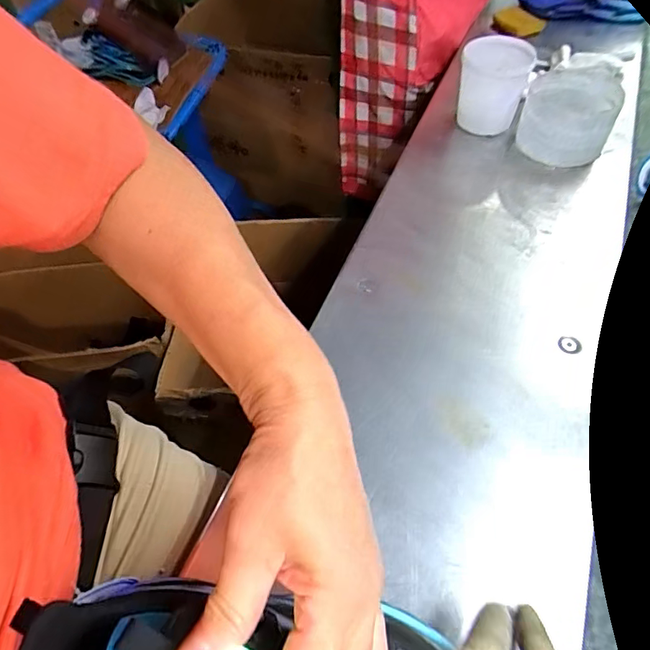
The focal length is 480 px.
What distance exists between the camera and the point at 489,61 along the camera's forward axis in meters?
0.53

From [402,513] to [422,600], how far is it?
5.2cm

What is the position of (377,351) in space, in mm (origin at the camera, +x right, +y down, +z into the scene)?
(44, 22, 399)

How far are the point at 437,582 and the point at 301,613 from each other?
0.15 m

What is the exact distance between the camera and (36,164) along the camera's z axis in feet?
0.62

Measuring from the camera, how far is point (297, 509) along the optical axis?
181 millimetres

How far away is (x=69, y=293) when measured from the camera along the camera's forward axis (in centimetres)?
133.7

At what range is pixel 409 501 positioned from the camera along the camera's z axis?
1.084ft

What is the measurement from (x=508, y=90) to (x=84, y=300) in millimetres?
1220

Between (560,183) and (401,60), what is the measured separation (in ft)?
1.04

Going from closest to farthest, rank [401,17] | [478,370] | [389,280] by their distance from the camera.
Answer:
[478,370], [389,280], [401,17]

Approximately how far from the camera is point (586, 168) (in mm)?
516

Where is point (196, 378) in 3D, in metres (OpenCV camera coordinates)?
(-0.169, 0.070, 0.626)

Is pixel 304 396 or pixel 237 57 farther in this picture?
pixel 237 57

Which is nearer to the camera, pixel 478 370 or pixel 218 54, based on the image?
pixel 478 370

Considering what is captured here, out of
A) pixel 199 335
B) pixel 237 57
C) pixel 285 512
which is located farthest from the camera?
pixel 237 57

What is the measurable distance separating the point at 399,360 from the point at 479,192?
0.739 feet

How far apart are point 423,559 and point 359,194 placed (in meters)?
0.70

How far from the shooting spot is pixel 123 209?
0.24 m

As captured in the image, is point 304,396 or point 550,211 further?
point 550,211

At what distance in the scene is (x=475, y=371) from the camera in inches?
15.14

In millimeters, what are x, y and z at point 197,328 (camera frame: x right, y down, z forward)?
(-61, 2, 232)

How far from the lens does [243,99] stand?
1.26 metres
